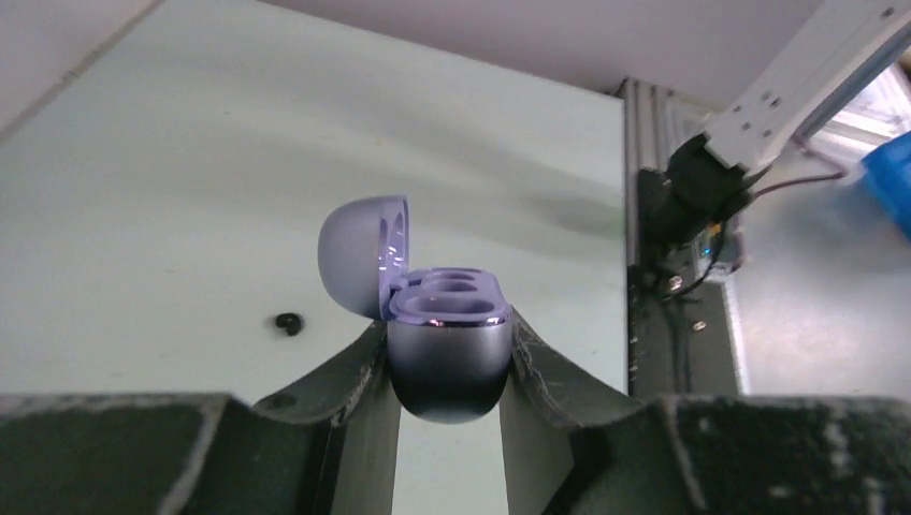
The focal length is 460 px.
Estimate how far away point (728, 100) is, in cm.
75.2
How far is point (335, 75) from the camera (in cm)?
64.5
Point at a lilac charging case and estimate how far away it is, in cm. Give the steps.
Position in the image: (444, 310)
Opposite edges: (355, 200), (492, 406)
Size in the image = sqrt((492 - 355)**2 + (406 - 200)**2) = 247 px
Actual size ~ 5.4 cm
Depth = focal length * actual size / size in the image = 460 * 5.4 / 247 = 10.1 cm
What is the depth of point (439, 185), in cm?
56.9
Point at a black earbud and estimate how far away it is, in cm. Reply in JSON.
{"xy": [289, 321], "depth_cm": 43.6}
